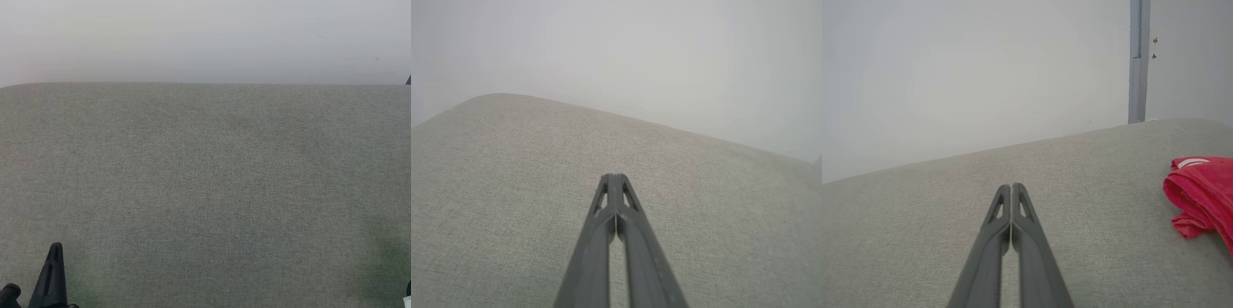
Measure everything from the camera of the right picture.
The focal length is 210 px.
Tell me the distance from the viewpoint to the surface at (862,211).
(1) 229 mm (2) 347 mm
2
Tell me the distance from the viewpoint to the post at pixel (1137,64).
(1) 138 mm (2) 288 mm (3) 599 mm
3
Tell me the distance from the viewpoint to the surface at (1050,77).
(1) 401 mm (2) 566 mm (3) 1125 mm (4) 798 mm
2
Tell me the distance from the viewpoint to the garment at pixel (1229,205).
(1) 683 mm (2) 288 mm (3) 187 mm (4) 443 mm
3
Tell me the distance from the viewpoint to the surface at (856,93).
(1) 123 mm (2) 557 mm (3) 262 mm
2
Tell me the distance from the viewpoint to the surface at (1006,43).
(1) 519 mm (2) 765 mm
1
